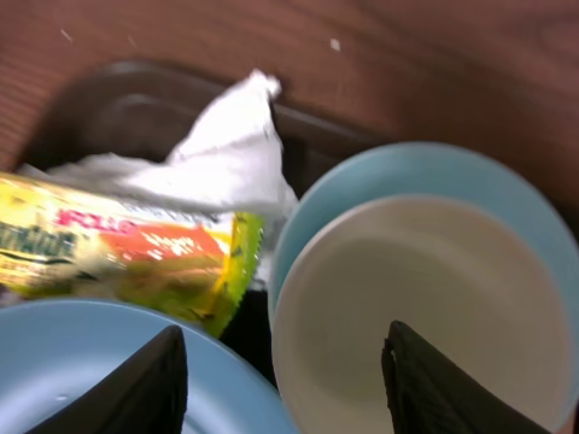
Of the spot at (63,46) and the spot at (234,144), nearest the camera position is the spot at (234,144).
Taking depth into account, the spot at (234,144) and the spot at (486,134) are 14.0 cm apart.
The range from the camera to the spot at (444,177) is 16.2 cm.
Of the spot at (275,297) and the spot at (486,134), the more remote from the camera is the spot at (486,134).
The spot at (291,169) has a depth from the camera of 20.8 cm.
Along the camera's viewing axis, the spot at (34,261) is 15.6 cm out.
